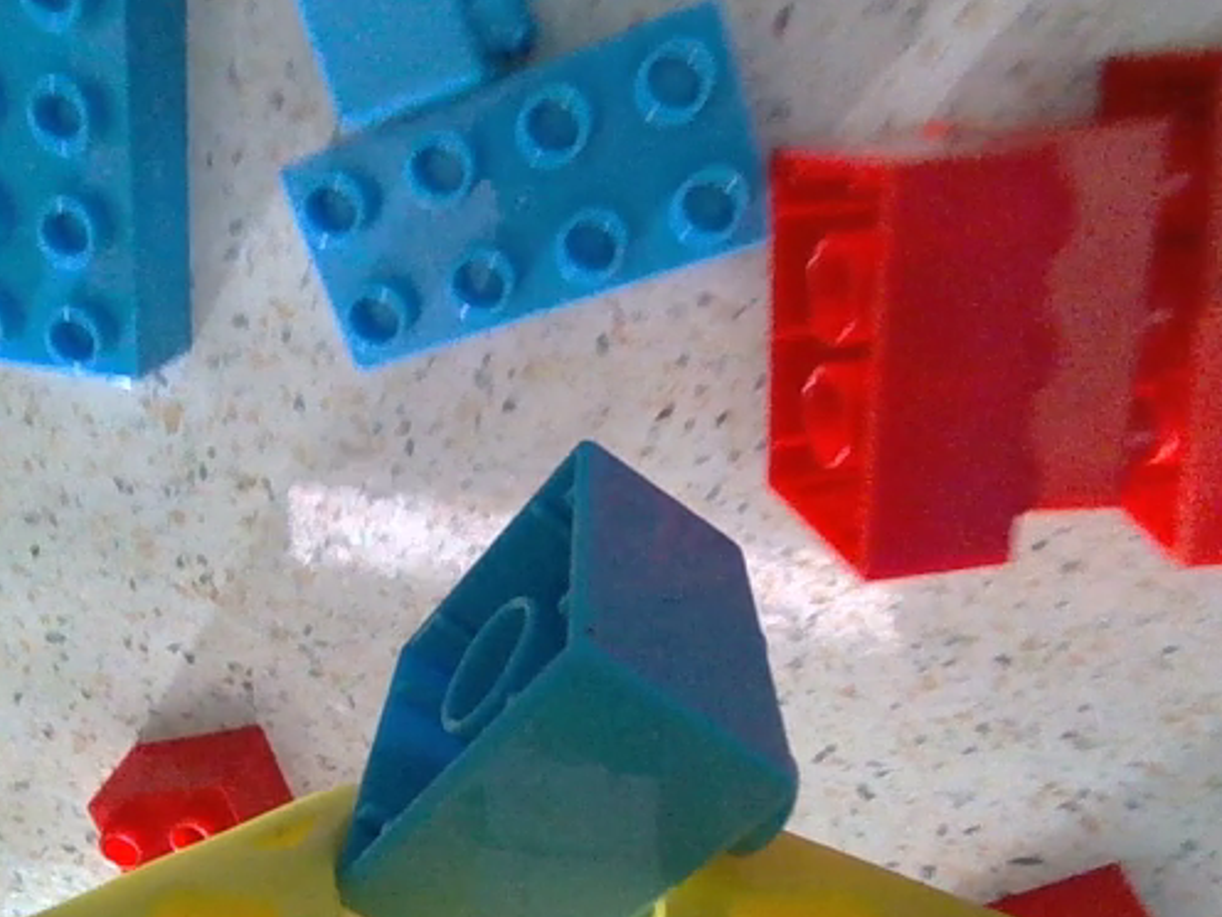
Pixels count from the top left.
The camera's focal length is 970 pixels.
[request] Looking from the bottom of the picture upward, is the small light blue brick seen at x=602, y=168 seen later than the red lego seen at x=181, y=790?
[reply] yes
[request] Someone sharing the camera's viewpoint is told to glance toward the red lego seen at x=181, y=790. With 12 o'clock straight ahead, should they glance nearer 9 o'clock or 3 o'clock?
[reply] 9 o'clock
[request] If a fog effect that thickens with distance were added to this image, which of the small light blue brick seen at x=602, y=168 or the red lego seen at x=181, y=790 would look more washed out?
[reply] the red lego
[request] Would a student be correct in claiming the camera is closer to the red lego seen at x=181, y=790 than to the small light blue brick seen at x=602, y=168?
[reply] no
